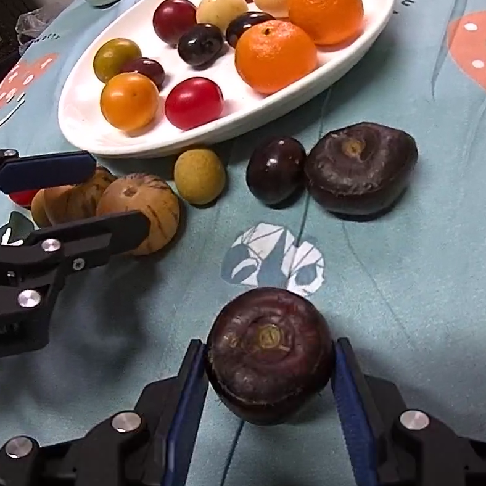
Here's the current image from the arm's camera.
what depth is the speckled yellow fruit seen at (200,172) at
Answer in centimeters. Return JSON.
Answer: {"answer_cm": 17}
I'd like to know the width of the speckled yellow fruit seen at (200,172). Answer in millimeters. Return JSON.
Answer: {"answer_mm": 24}
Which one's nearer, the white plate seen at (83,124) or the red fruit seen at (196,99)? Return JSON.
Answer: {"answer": "red fruit"}
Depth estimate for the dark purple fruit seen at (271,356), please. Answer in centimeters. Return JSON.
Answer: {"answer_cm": 11}
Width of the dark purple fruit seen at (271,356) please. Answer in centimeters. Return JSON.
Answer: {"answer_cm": 4}
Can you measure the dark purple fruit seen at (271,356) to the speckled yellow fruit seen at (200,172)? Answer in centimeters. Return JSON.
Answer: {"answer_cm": 10}
